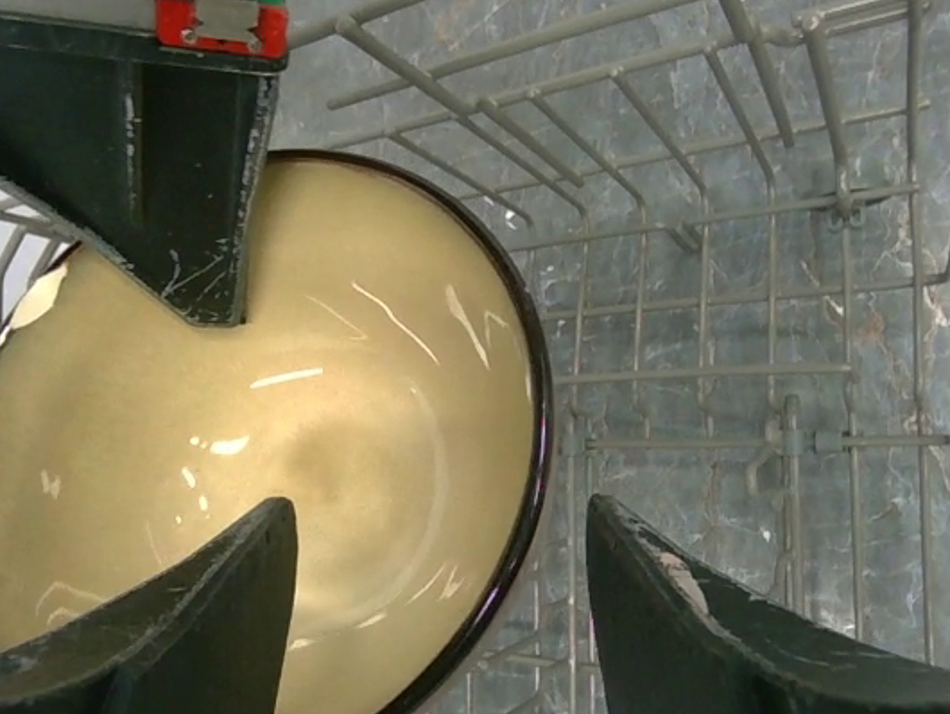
Q1. Looking at this frame, should the TCP go left to align with the tan bowl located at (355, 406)?
A1. yes

Q2. What depth would a depth sensor at the camera report for the tan bowl?
A2. 195 millimetres

